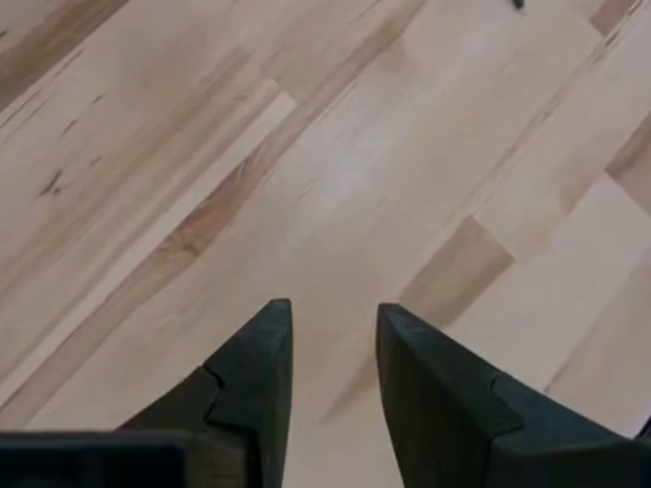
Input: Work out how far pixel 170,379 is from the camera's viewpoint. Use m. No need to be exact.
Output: 0.22
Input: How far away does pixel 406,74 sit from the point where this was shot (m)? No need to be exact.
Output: 0.26
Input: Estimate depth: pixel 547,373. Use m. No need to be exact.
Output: 0.26
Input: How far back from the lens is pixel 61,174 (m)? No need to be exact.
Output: 0.22
